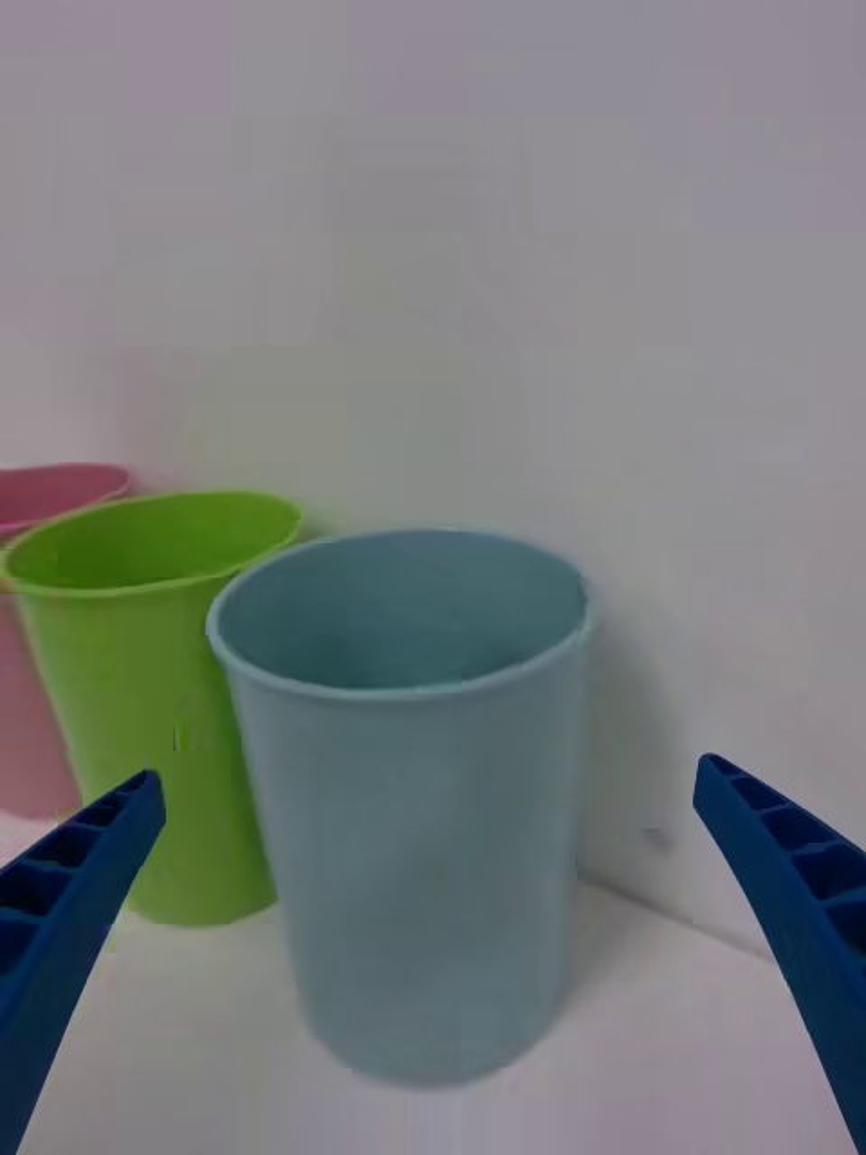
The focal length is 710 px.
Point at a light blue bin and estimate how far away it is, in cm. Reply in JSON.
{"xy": [415, 903], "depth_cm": 28.7}
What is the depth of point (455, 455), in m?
0.384
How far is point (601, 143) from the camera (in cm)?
29.4
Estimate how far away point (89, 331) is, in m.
0.515
